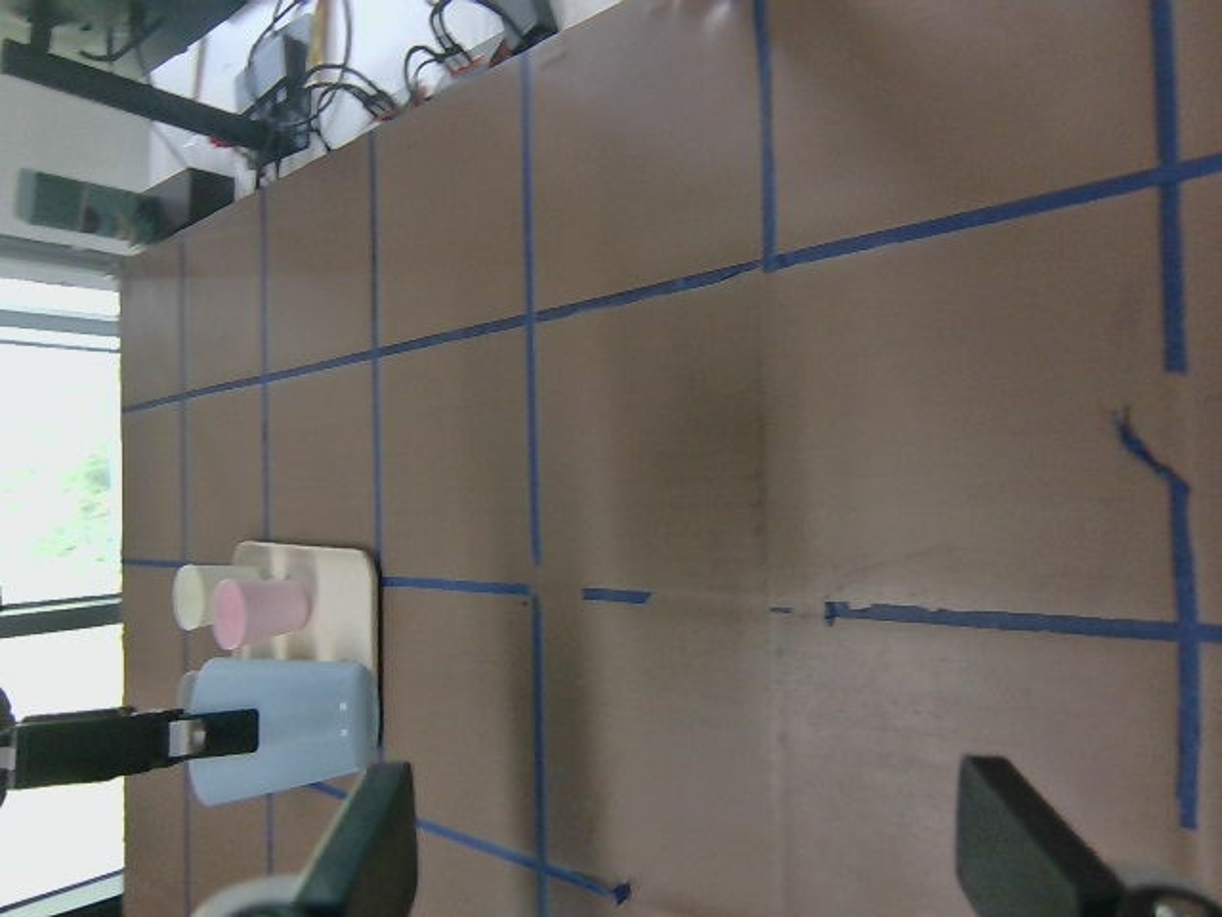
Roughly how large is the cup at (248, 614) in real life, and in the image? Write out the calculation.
Real span ≈ 10.3 cm
Edges: (212, 614), (308, 614)
Span in the image = 308 - 212 = 96 px
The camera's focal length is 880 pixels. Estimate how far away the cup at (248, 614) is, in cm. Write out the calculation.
Distance from the camera = focal length * real span / span in the image = 880 * 10.3 / 96 = 94.4 cm
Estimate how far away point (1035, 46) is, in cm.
50.3
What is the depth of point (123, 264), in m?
1.38
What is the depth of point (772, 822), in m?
0.62
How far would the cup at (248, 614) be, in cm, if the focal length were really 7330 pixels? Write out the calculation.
Distance from the camera = focal length * real span / span in the image = 7330 * 10.3 / 96 = 786.4 cm
